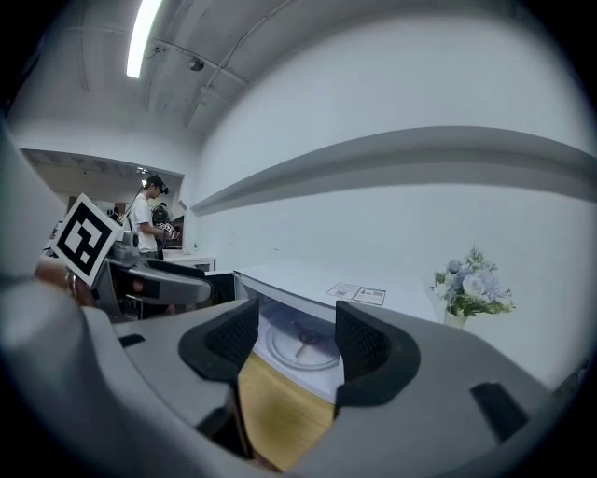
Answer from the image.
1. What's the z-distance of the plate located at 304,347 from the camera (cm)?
Approx. 32.6cm
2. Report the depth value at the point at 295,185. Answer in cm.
Approx. 87.6cm
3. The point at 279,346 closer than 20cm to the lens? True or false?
False
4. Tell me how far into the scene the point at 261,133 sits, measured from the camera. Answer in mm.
Approx. 899mm
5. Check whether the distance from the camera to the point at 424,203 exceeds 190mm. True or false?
True
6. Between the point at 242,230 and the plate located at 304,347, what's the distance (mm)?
Approx. 1105mm
